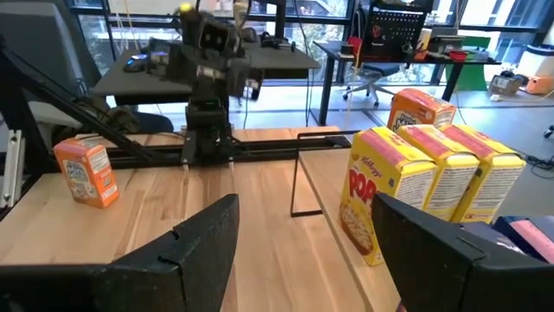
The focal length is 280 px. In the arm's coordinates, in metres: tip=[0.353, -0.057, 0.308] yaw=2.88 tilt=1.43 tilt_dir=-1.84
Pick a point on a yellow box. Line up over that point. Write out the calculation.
Yellow box: pixel (503, 164)
Spot straight below the gripper: below the picture
Error right in the picture ≈ 0.191 m
Error up in the picture ≈ 0.129 m
Picture right, in the arm's axes = (cos(yaw), sin(yaw)) = (cos(2.88), sin(2.88)) = (-0.966, 0.259)
Picture up, in the arm's axes = (-sin(yaw), cos(yaw)) = (-0.259, -0.966)
Move = error right × picture right + error up × picture up = 0.191 × (-0.966, 0.259) + 0.129 × (-0.259, -0.966) = (-0.218, -0.075) m
Goal = tip + move = (0.353, -0.057) + (-0.218, -0.075) = (0.135, -0.132) m
Distance to move = √((-0.218)² + (-0.075)²) = 0.231 m
Lined up to begin with (within 0.02 m)? 0.231 ≥ 0.02, so no
